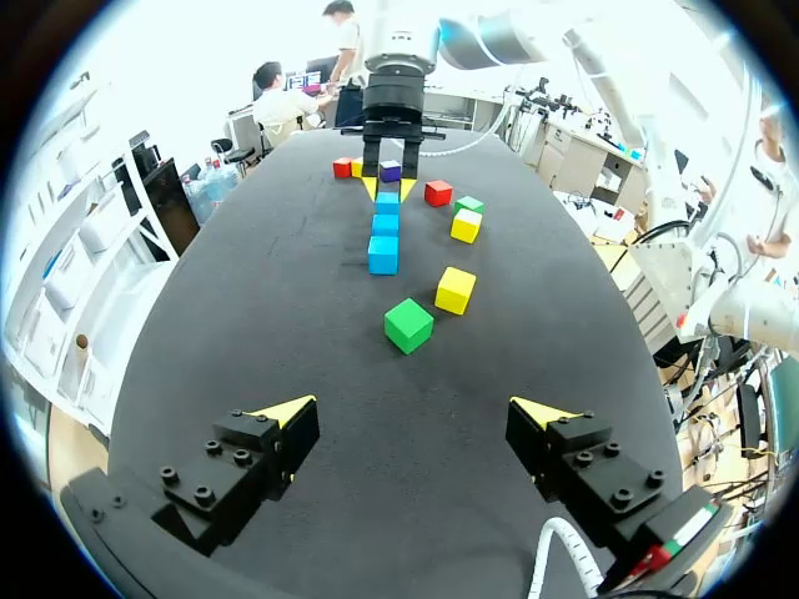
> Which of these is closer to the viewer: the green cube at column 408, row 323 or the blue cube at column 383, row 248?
Of the green cube at column 408, row 323 and the blue cube at column 383, row 248, the shallower in depth is the green cube.
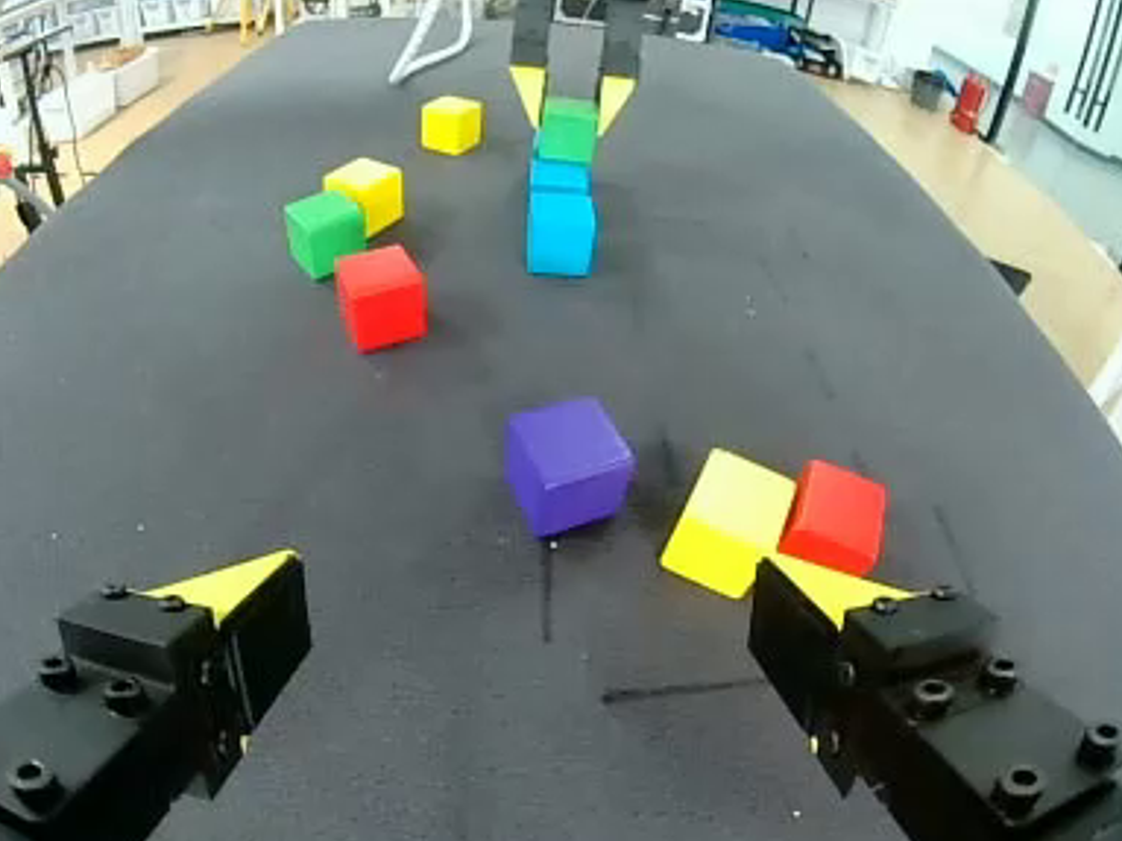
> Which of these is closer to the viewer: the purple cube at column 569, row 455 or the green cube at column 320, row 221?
Of the purple cube at column 569, row 455 and the green cube at column 320, row 221, the shallower in depth is the purple cube.
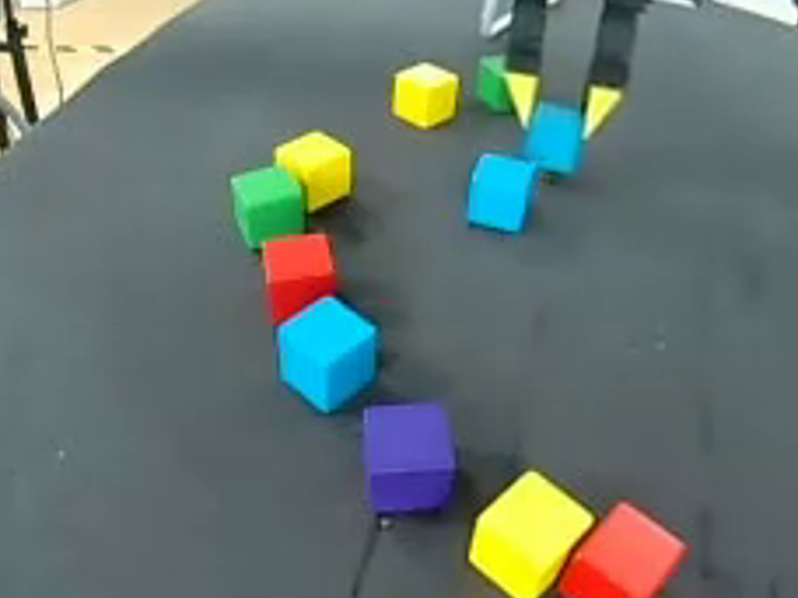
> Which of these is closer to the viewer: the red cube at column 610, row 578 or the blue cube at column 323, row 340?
Of the red cube at column 610, row 578 and the blue cube at column 323, row 340, the shallower in depth is the red cube.
